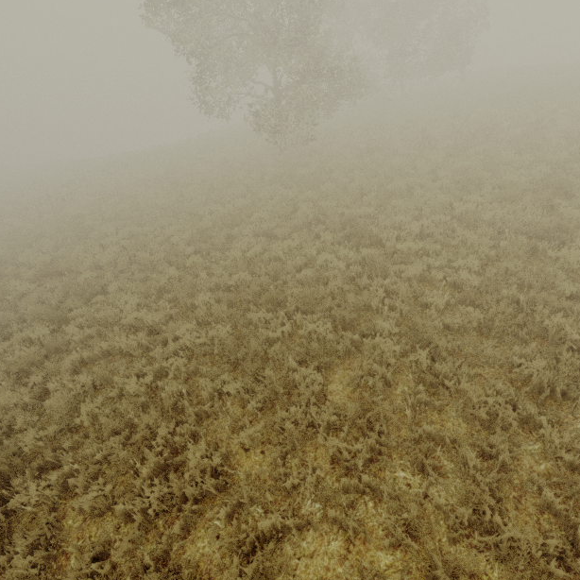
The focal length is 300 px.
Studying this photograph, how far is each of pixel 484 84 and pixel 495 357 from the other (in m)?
29.0

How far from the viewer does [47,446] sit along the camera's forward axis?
515 centimetres

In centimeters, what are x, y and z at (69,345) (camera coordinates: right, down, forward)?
(-557, 140, 768)

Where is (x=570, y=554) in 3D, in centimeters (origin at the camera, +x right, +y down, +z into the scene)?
(276, 260, 296)

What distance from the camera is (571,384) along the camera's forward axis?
4.27m

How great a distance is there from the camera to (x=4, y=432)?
568 cm

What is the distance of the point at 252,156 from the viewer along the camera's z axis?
1920 cm

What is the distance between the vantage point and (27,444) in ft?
15.9

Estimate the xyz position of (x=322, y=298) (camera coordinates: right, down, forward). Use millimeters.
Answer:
(764, 186, 7058)

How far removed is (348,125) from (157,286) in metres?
18.2

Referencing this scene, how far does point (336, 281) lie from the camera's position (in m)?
6.88

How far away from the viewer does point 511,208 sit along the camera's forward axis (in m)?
8.16

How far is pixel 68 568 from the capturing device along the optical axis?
3.86 metres

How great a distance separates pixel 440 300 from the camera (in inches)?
234

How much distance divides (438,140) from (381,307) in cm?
1285

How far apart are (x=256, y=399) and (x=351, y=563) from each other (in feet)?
7.45

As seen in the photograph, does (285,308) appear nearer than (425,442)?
No

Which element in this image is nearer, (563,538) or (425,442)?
(563,538)

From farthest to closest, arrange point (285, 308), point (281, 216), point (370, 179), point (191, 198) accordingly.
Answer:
point (191, 198) > point (370, 179) > point (281, 216) > point (285, 308)

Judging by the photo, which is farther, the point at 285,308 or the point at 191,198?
the point at 191,198

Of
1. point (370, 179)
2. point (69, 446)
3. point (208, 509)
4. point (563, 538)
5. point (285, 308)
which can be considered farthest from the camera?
point (370, 179)
